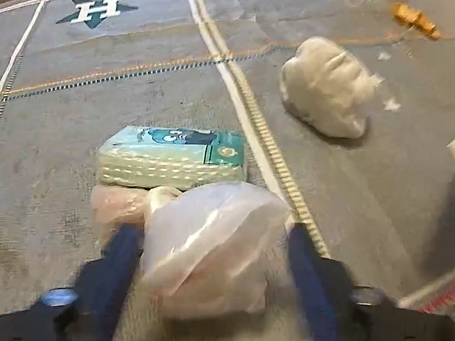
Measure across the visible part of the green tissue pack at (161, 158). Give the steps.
True size ~ 7.6 cm
Edges: (96, 156), (245, 161)
Size in the image = sqrt((245 - 96)**2 + (161 - 156)**2) = 149 px
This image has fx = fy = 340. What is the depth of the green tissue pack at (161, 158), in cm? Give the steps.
Distance = focal length * true size / size in the image = 340 * 7.6 / 149 = 17.3 cm
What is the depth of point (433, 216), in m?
0.174
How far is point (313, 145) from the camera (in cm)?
21.9
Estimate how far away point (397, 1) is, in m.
0.411
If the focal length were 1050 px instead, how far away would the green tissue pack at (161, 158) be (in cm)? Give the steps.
Distance = focal length * true size / size in the image = 1050 * 7.6 / 149 = 53.6 cm
